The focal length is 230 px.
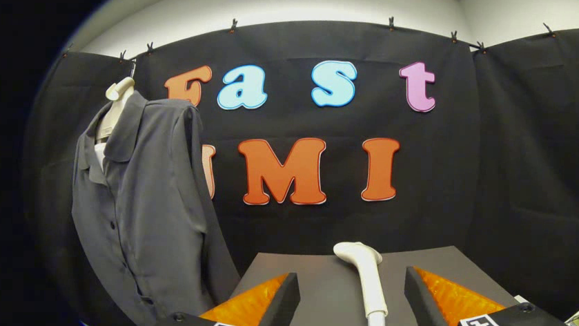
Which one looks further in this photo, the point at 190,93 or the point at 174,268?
the point at 190,93

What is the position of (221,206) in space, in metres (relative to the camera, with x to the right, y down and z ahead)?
(-0.353, 0.235, 1.087)

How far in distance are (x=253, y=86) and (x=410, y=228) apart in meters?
1.15

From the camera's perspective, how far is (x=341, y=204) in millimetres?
1043

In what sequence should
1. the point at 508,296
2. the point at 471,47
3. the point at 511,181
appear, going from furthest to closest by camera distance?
the point at 471,47 > the point at 511,181 > the point at 508,296

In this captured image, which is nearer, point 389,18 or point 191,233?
point 191,233

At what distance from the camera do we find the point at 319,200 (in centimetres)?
104.2

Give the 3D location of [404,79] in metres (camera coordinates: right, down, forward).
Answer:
(0.538, -0.496, 0.951)

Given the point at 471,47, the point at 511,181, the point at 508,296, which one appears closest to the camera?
the point at 508,296

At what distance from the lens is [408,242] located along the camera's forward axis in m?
1.03

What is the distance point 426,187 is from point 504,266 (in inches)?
26.29

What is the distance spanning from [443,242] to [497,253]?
0.35 m

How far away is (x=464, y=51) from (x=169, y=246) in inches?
64.11

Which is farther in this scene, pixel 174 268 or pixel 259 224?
pixel 259 224

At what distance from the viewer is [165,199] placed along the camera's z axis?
348 mm

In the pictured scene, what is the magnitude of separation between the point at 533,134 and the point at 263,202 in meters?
1.33

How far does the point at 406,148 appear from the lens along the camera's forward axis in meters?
0.99

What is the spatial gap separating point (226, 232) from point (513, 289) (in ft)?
4.96

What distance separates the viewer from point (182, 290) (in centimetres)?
31.5

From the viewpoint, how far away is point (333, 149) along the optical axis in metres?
1.01

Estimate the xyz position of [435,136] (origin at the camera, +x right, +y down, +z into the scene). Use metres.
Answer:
(0.727, -0.175, 0.968)

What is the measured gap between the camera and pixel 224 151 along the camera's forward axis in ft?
3.44

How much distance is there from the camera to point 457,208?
37.16 inches
